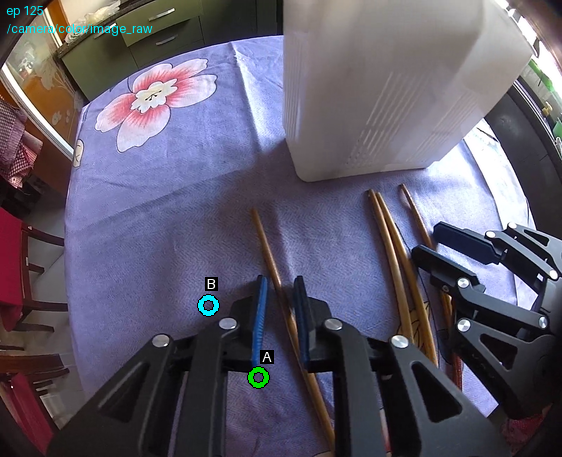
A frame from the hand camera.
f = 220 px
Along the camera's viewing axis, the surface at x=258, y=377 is 11.1 centimetres out.
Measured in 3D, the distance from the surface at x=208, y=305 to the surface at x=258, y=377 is 5.5 centimetres.
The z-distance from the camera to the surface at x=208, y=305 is 12.4 centimetres.
